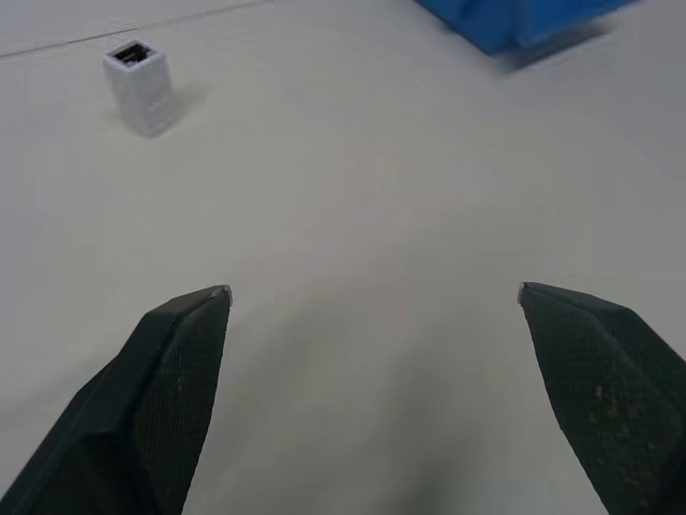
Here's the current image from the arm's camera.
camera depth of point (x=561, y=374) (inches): 3
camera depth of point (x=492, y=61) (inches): 11
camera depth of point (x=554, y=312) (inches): 3
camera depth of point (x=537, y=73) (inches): 11
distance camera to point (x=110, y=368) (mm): 64
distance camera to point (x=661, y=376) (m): 0.06
